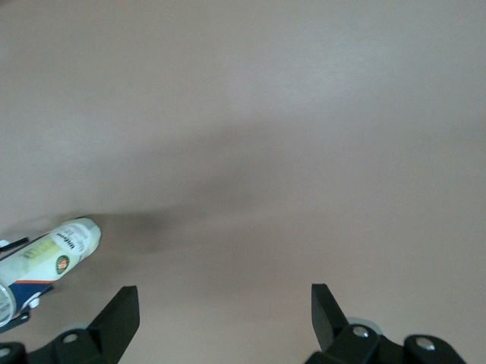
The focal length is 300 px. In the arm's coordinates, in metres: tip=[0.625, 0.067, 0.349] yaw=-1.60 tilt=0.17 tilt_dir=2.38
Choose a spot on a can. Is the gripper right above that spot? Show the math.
Can: at (29, 271)
Spot straight below the gripper: (259, 168)
Error right in the image ≈ -0.297 m
Error up in the image ≈ -0.108 m
Image right, in the arm's axes = (cos(yaw), sin(yaw)) = (cos(-1.60), sin(-1.60)) = (-0.029, -1.000)
Image up, in the arm's axes = (-sin(yaw), cos(yaw)) = (1.000, -0.029)
Move = error right × image right + error up × image up = -0.297 × (-0.029, -1.000) + (-0.108) × (1.000, -0.029) = (-0.099, 0.300) m
Goal = tip + move = (0.625, 0.067) + (-0.099, 0.300) = (0.526, 0.367) m
Distance to move = √((-0.099)² + 0.300²) = 0.316 m
Lined up (within 0.02 m)? 0.316 ≥ 0.02, so no
